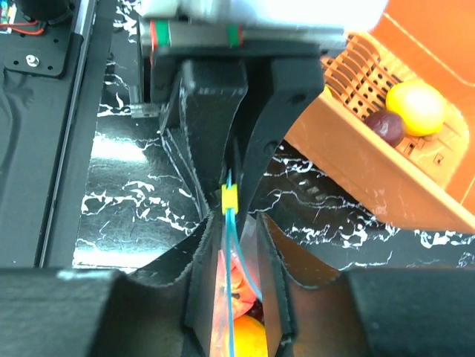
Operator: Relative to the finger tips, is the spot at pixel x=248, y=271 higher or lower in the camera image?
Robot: lower
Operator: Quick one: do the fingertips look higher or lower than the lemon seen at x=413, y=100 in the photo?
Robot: lower
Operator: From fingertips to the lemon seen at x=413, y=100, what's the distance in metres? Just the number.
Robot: 0.366
